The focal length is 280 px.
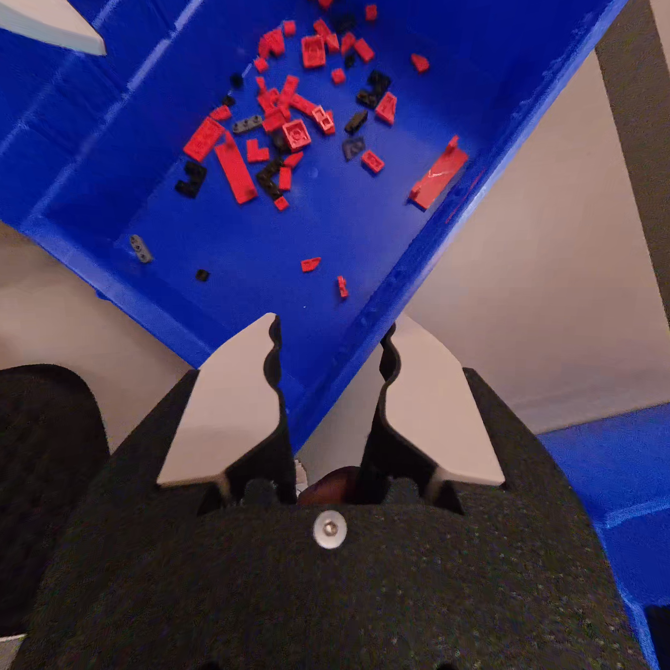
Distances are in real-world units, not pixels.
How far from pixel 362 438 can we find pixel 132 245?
22.5 cm

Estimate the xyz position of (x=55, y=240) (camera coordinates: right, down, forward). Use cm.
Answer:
(-16.5, -5.6, 16.6)

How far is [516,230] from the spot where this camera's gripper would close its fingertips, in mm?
168

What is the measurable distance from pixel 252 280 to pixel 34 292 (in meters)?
0.171

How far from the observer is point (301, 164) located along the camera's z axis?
0.210 metres

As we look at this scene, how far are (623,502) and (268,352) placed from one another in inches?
6.00

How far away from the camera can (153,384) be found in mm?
214

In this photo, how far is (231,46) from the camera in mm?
199

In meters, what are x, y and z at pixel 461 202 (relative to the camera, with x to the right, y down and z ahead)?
(0.052, -0.054, 0.115)

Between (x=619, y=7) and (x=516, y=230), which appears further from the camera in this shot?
(x=516, y=230)

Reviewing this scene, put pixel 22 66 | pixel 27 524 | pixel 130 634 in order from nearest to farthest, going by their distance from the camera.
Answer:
pixel 130 634
pixel 22 66
pixel 27 524

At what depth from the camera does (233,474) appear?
0.207ft

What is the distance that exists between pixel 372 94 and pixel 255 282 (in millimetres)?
162

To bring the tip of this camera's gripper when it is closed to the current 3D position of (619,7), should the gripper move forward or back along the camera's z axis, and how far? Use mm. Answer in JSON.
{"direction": "back", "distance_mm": 42}

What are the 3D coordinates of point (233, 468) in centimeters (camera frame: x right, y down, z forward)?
(-2.3, 3.0, 6.3)

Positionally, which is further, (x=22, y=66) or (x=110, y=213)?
(x=110, y=213)

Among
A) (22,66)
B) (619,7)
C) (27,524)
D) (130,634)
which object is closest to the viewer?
(130,634)

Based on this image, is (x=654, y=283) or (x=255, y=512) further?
(x=654, y=283)

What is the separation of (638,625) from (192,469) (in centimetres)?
17.1

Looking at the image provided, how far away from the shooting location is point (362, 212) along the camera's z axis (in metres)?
0.206

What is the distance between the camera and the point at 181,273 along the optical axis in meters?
0.213

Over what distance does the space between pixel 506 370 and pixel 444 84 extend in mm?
215

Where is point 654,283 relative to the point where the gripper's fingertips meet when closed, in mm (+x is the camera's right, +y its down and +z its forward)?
(237, -29, 64)

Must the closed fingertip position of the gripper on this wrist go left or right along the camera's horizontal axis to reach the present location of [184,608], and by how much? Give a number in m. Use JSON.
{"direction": "left", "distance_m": 0.021}

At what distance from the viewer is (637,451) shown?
0.493 ft

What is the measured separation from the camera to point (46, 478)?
0.641 feet

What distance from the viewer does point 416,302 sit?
0.212 meters
